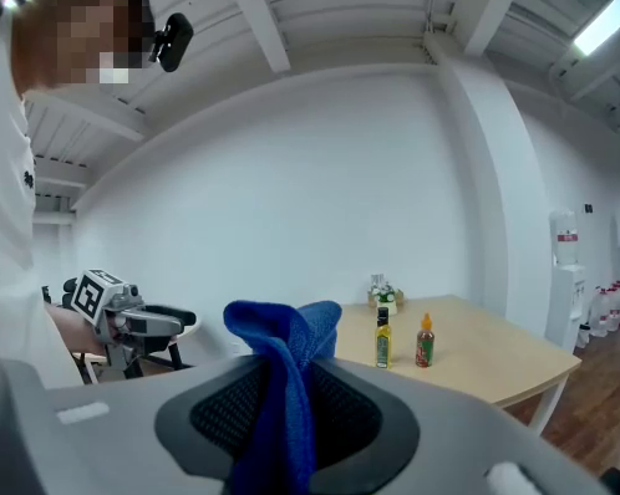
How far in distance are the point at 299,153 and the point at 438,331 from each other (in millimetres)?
1416

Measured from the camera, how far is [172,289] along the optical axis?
1529 mm

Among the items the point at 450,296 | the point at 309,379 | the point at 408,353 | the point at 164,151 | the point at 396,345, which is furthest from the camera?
the point at 164,151

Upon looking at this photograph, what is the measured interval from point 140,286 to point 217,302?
1132 millimetres

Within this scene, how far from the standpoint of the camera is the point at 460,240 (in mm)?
1189

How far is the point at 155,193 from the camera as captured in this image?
1585 millimetres

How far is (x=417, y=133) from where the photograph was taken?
124.4 cm

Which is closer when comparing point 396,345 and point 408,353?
point 408,353

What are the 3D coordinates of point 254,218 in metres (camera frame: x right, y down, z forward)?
(-0.425, -0.231, 1.411)

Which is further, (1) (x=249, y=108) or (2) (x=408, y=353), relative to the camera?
(1) (x=249, y=108)

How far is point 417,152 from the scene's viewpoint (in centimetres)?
124.5

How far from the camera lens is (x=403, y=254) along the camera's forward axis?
4.109 feet

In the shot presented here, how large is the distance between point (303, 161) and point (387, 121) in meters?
0.728

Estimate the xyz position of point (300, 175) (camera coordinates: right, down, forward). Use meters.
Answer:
(-0.063, -0.535, 1.368)

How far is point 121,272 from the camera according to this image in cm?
167.2

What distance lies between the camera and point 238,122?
1.455 meters

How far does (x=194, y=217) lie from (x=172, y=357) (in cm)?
121.0

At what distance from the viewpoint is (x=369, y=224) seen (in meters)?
1.293

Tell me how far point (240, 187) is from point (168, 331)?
55.76 inches

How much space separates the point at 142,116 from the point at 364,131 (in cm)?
234.0

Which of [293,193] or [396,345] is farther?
[293,193]

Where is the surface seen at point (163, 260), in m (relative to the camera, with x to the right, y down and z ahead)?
(-1.450, 0.108, 1.549)

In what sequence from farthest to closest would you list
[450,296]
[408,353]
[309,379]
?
[450,296] → [408,353] → [309,379]
